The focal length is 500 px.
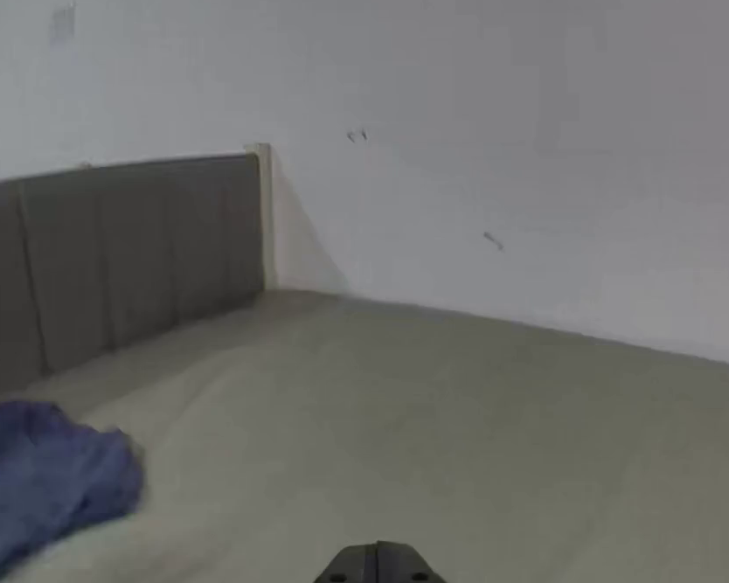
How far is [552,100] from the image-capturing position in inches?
35.45

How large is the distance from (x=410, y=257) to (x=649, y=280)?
0.526 m

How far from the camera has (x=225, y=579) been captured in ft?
1.193

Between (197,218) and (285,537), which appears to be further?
(197,218)

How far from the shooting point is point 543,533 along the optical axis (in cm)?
41.5

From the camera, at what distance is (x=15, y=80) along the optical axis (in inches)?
75.41

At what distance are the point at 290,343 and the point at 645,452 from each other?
628 mm

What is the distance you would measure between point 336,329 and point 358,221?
1.055ft

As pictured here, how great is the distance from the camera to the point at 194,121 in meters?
1.378

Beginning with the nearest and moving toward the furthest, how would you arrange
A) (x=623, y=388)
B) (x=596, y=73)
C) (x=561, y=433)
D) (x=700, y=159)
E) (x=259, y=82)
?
(x=561, y=433)
(x=623, y=388)
(x=700, y=159)
(x=596, y=73)
(x=259, y=82)

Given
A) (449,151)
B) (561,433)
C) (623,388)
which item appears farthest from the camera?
(449,151)

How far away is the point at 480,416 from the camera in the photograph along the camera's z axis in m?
0.638

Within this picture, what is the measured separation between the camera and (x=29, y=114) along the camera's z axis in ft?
6.187

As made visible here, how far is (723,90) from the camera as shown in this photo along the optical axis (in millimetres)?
724

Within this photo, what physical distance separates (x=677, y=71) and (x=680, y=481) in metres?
0.735

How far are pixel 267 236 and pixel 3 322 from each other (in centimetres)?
71.3

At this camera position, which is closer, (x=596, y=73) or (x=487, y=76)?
(x=596, y=73)

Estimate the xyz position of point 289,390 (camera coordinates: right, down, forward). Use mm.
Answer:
(-111, 145, 719)

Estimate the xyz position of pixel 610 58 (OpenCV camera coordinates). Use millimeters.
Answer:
(466, -458, 821)

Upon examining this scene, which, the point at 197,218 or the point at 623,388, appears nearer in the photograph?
the point at 623,388

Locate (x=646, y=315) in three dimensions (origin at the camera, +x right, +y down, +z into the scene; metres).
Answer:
(0.566, 0.038, 0.895)

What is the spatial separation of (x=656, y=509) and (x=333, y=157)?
1.003 meters

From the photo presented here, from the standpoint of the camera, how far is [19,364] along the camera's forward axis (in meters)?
0.722
